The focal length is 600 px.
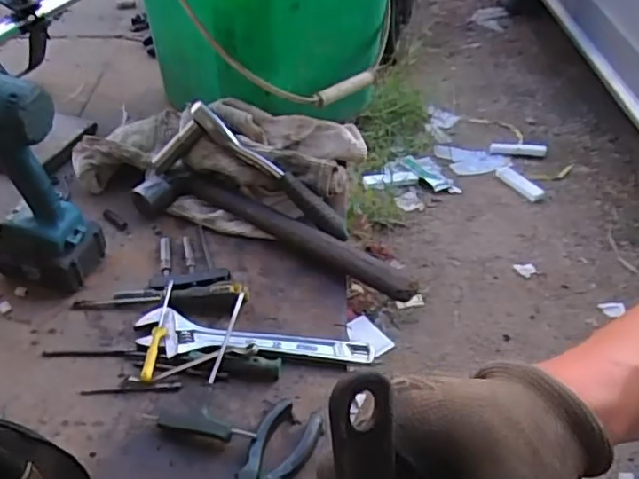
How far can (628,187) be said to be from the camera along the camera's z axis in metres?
2.205

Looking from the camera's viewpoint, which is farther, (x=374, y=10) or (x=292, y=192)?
(x=374, y=10)

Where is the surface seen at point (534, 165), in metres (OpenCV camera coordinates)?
(0.796, -0.273, 2.315)

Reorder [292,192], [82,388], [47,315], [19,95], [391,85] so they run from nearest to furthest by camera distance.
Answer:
[19,95] → [82,388] → [47,315] → [292,192] → [391,85]

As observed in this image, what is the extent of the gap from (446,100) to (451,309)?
1.361 meters

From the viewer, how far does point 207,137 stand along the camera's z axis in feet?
2.461

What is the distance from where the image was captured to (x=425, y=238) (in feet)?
6.509

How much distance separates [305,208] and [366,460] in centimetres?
52.1

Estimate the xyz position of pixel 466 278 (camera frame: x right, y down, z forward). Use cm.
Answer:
(44.6, 12.0, 187.2)

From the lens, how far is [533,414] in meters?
0.251

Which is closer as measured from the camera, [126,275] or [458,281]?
[126,275]

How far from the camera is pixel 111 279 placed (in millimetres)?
688

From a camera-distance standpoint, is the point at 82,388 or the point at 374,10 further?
the point at 374,10

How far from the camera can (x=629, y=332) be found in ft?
1.078

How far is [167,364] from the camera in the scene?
59.3 centimetres

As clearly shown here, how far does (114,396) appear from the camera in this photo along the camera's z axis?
1.872 ft

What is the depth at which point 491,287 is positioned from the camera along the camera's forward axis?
6.026 feet

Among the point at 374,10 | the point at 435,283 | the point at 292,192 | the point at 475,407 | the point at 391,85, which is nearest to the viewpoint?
the point at 475,407

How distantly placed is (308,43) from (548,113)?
2.122 meters

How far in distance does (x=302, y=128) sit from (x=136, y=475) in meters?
0.500

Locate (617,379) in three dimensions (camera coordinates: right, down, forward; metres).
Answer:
(0.136, 0.065, 0.285)

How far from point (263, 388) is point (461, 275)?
1.386 meters

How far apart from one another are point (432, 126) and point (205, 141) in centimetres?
188.1
